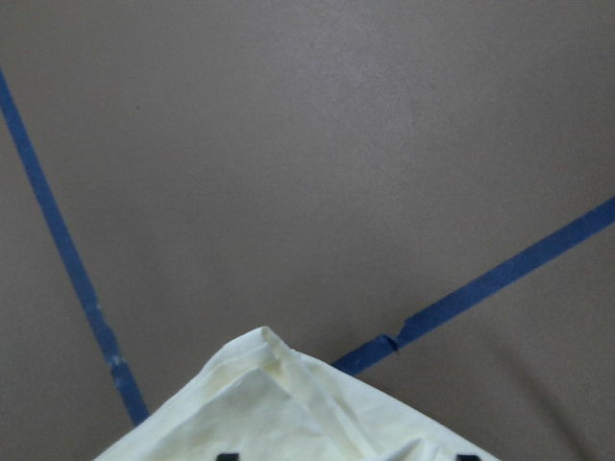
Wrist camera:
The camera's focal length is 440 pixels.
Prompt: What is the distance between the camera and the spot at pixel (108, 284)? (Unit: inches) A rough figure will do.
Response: 10 inches

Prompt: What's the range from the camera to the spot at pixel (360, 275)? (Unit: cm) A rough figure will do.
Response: 22 centimeters

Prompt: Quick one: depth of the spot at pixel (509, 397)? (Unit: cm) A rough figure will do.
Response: 19 centimeters

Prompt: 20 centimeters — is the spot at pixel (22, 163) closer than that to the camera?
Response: no

